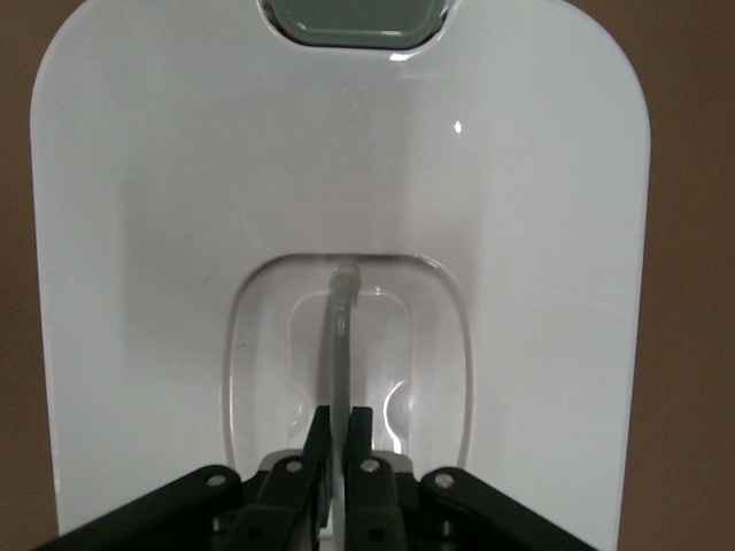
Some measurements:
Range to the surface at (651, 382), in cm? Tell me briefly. The estimated depth of the surface at (651, 382) from the camera is 33.7 cm.
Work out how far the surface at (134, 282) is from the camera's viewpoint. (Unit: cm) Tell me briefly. In this image, the depth of the surface at (134, 282) is roughly 16.8 cm.
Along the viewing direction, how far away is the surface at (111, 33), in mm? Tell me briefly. From the lens, the surface at (111, 33) is about 154 mm away.
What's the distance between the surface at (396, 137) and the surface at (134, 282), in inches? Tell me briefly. distance from the surface at (396, 137) to the surface at (134, 282) is roughly 4.4 in
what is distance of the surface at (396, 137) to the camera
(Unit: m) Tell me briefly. The distance from the camera to the surface at (396, 137) is 0.161 m.
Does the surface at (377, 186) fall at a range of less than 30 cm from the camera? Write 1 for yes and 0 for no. 1
